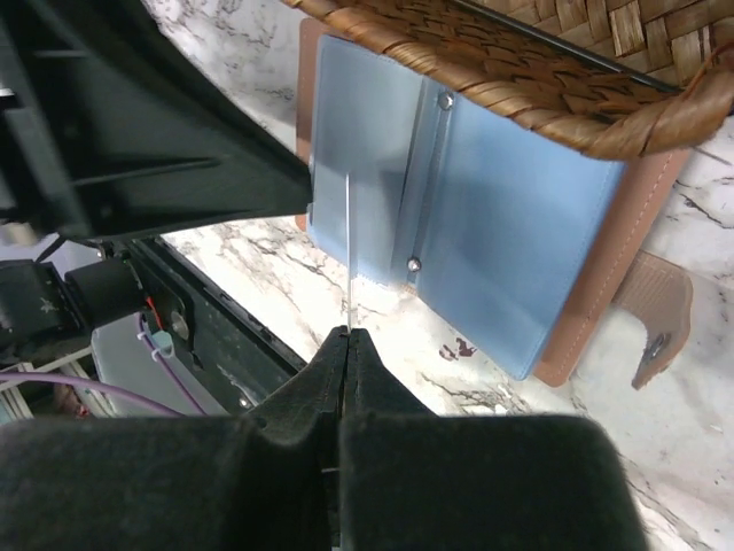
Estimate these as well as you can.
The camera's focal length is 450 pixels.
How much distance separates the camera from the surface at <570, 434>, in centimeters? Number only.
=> 3.3
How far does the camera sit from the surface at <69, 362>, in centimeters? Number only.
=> 237.0
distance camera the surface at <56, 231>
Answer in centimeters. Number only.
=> 16.0
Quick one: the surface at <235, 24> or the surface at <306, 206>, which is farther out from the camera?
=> surface at <235, 24>
